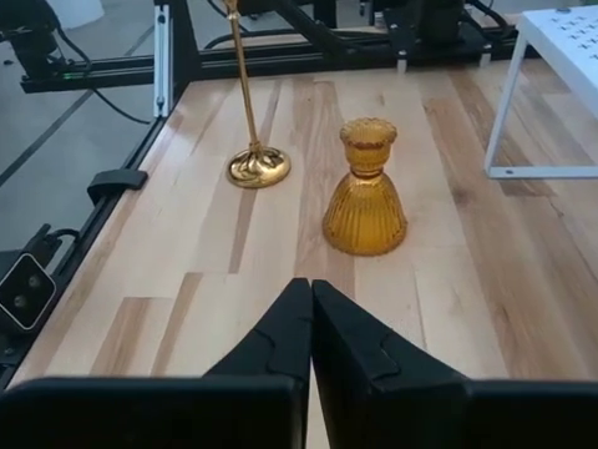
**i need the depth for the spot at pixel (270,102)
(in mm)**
522 millimetres

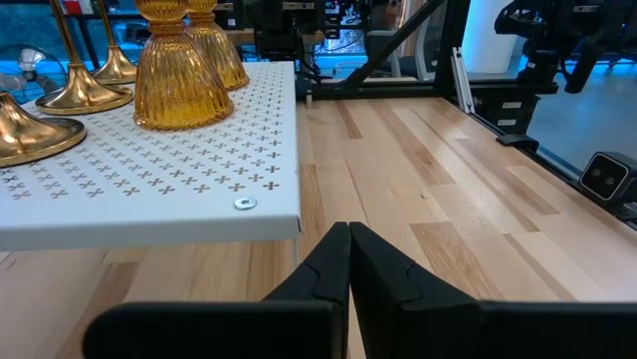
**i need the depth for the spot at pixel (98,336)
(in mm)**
36 millimetres

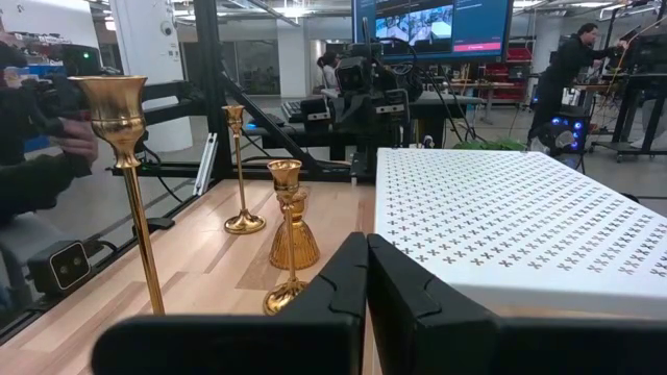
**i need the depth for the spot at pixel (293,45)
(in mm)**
4003 millimetres

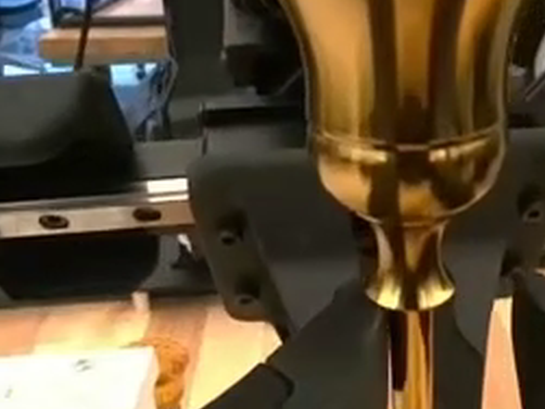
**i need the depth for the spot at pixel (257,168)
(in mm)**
147 millimetres

